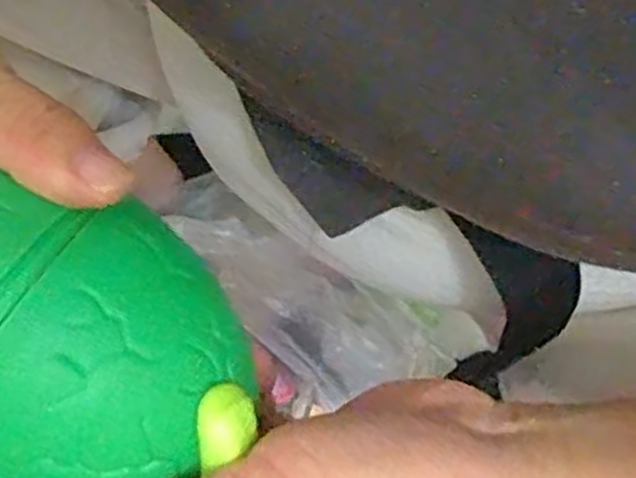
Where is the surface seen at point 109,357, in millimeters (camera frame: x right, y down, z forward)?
(-49, 27, 175)

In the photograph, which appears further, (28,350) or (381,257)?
(381,257)

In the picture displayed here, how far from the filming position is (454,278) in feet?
0.97

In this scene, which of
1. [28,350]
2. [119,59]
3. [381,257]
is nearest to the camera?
[28,350]

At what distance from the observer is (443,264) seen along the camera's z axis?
293 millimetres

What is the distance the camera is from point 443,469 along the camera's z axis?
0.18 meters

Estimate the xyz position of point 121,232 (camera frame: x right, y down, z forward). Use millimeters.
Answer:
(-51, -2, 189)

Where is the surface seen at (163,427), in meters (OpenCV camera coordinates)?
(-0.038, 0.045, 0.182)

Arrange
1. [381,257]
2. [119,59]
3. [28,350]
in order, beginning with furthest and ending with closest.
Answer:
[119,59] > [381,257] > [28,350]

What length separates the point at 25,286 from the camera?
0.17m

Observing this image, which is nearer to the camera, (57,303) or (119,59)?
(57,303)

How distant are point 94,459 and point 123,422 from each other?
0.01 m

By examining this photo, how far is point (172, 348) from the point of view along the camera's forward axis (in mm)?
183

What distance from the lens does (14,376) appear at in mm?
168

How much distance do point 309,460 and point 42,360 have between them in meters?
0.07

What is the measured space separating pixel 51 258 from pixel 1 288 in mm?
13

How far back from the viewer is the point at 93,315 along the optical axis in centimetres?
17.5

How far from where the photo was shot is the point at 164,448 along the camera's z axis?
0.18 m

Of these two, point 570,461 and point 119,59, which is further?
point 119,59

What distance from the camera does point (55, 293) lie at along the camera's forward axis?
173 millimetres

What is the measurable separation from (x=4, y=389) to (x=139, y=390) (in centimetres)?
3.1

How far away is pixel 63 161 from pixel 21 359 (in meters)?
0.05

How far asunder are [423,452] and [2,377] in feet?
0.32
